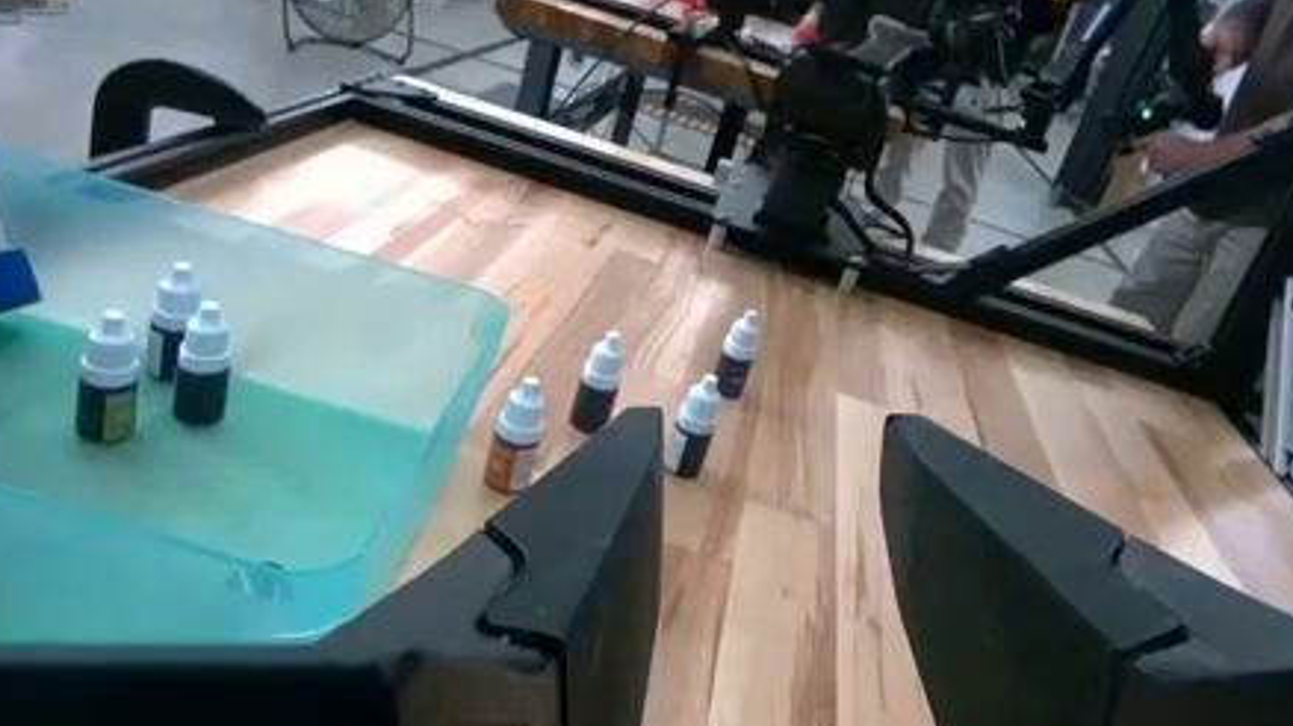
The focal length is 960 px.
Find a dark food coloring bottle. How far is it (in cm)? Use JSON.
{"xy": [202, 391], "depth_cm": 35.9}
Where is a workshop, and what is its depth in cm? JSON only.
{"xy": [707, 275], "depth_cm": 68.9}
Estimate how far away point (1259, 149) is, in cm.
69.8
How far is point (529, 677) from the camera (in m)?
0.053
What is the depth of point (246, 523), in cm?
32.5
